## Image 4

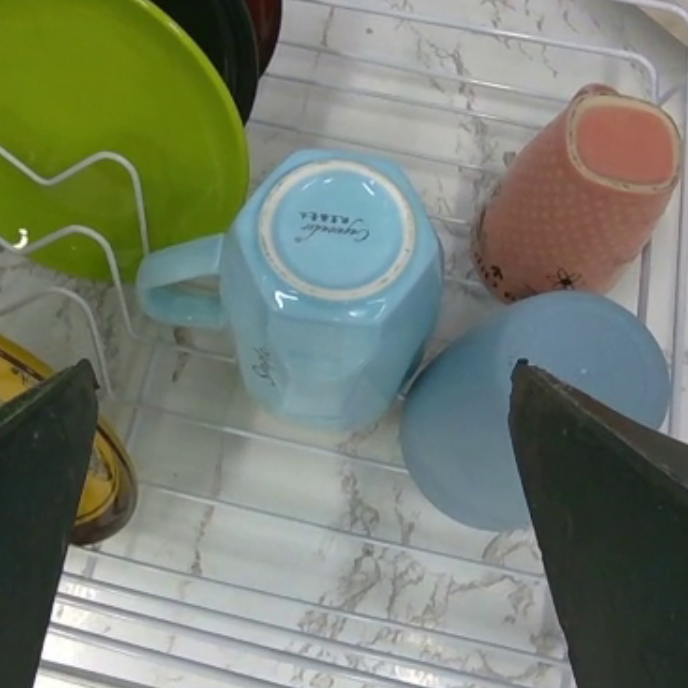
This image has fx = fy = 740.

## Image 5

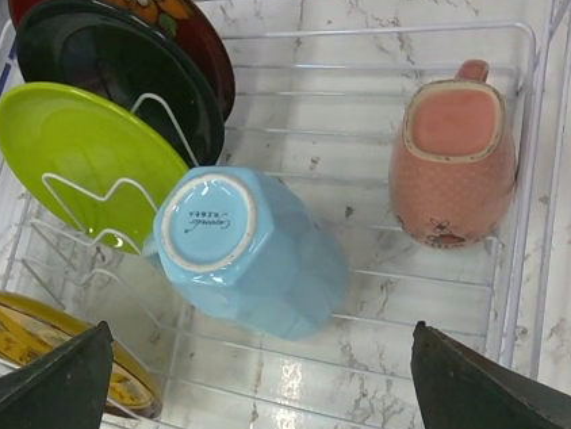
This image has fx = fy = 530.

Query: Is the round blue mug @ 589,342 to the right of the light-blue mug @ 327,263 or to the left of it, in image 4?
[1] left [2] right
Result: [2]
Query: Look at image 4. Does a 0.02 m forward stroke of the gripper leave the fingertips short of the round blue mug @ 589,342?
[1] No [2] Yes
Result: [2]
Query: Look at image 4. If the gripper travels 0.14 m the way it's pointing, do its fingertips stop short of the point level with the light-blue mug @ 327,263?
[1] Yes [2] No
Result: [2]
